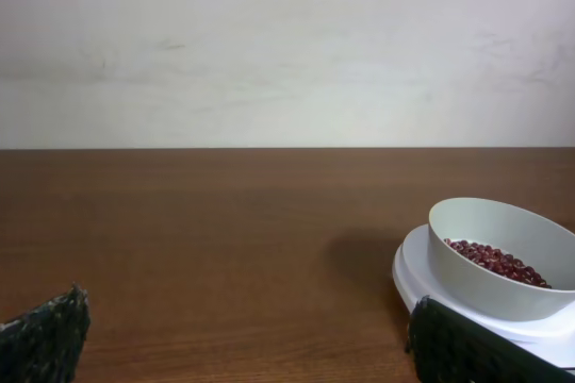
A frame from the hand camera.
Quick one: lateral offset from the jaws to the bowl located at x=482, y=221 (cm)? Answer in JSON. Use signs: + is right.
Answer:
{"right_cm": 22.8}
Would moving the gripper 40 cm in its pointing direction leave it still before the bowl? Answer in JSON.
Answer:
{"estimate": false}
